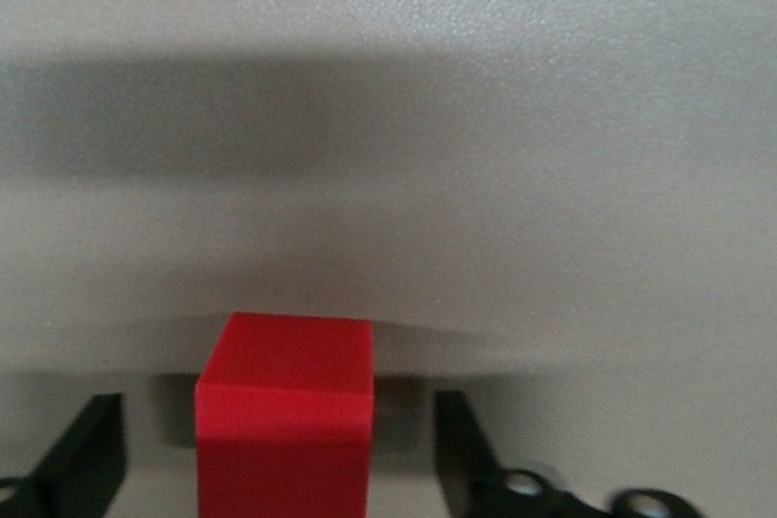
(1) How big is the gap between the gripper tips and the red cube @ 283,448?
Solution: 2 inches
